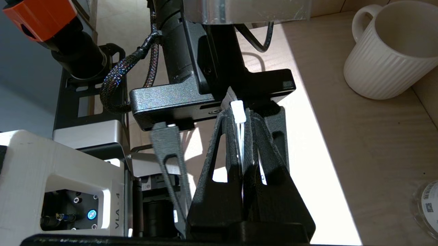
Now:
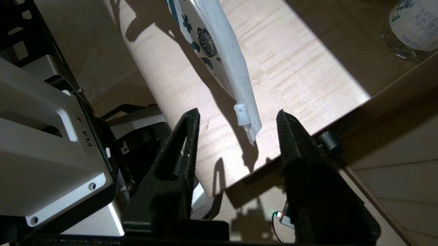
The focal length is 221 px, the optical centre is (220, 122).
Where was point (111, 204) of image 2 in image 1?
out of view
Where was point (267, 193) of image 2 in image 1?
out of view
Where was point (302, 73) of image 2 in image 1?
out of view
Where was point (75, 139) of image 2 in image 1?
[107, 225]
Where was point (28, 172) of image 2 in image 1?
out of view
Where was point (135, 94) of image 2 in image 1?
hidden
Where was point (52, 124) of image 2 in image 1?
[95, 194]
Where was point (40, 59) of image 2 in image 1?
[109, 122]
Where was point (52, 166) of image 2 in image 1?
out of view
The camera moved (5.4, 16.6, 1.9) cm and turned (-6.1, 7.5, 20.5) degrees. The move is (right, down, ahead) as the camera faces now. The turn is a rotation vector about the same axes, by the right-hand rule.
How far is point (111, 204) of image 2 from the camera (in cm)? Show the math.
In image 1: out of view, so can't triangulate
Depth: about 33.1 cm
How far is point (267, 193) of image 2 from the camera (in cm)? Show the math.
In image 1: out of view, so can't triangulate
Depth: about 96.9 cm
